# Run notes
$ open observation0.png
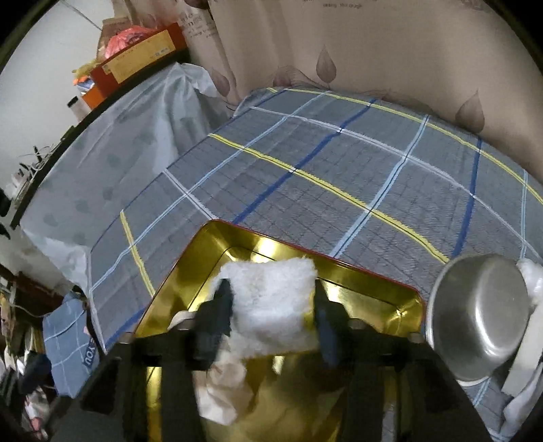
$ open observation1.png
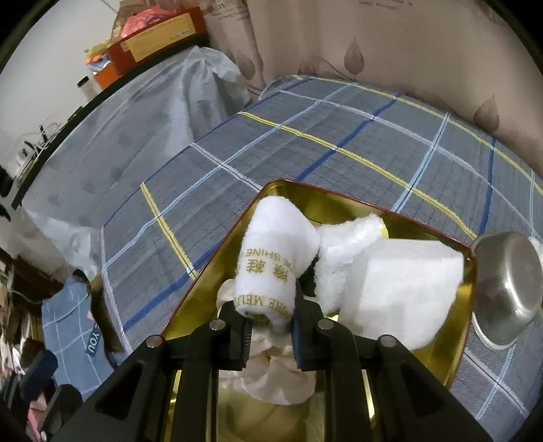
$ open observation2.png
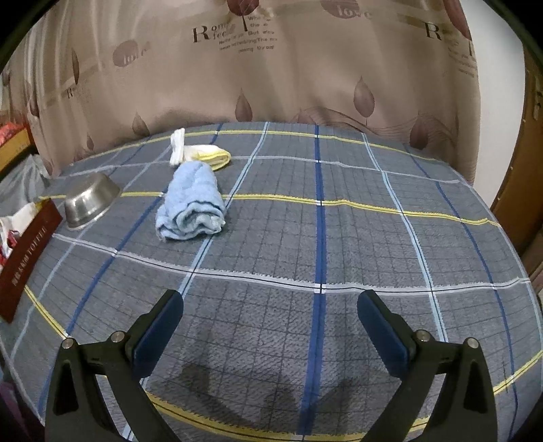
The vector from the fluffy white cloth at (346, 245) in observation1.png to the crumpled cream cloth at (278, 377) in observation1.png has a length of 9 cm.
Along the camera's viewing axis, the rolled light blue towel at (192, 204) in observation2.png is 18 cm out.
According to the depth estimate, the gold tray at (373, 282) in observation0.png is 12 cm from the camera.
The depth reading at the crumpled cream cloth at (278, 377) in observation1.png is 11 cm.
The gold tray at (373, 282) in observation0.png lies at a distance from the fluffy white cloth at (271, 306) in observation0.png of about 7 cm.
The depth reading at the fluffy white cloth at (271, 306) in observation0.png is 11 cm.
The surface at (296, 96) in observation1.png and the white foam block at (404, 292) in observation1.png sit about 39 cm from each other.
